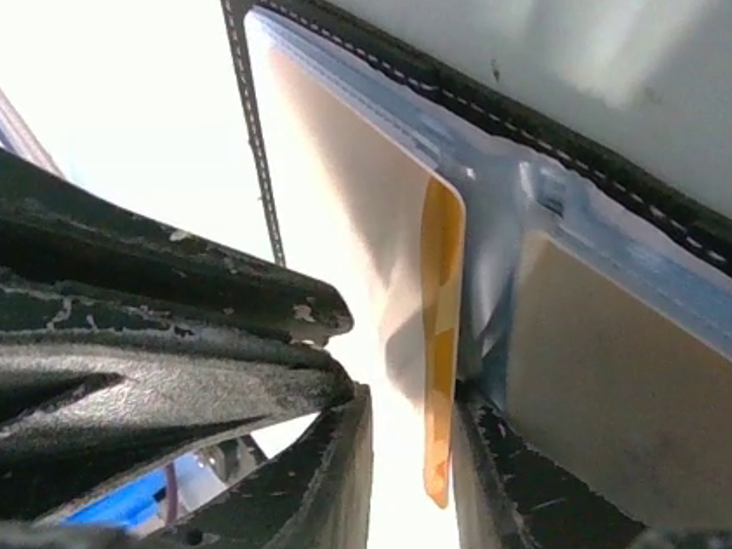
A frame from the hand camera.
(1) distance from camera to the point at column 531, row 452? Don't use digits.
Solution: Ten centimetres
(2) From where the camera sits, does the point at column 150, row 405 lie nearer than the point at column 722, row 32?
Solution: No
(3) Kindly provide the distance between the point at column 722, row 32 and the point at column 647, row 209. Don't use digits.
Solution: Two centimetres
